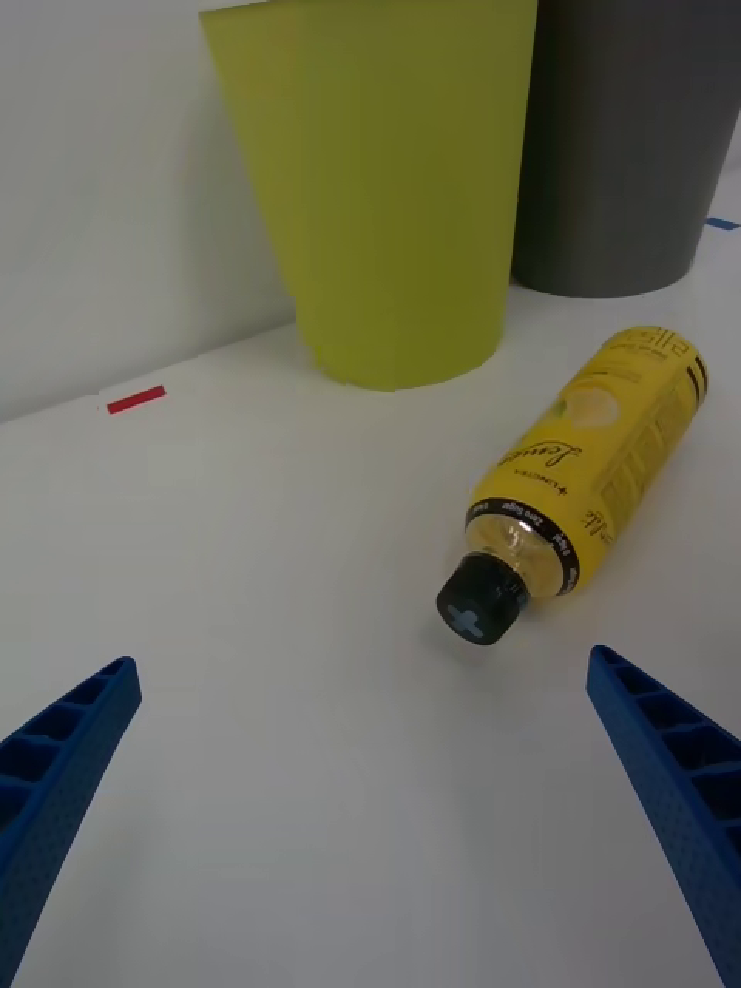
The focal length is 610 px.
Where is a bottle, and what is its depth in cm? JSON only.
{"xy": [551, 513], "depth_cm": 24.2}
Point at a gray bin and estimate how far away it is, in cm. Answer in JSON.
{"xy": [629, 135], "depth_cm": 41.3}
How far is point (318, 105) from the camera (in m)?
0.31
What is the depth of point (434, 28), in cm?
28.7
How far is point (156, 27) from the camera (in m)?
0.40
